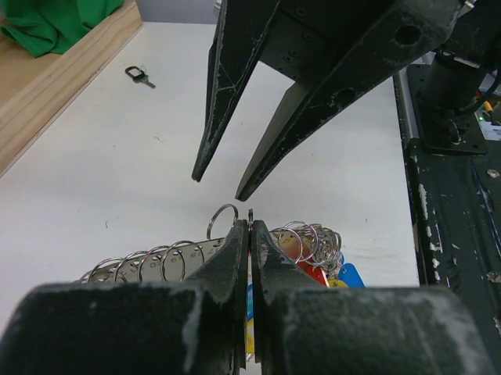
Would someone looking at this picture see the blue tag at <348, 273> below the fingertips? Yes.
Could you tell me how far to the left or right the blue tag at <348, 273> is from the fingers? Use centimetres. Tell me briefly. Estimate: 7.5 centimeters right.
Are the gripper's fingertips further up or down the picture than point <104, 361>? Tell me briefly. The gripper's fingertips are further up in the picture.
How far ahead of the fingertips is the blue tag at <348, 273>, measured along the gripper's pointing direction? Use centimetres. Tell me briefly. 1.8 centimeters in the pointing direction.
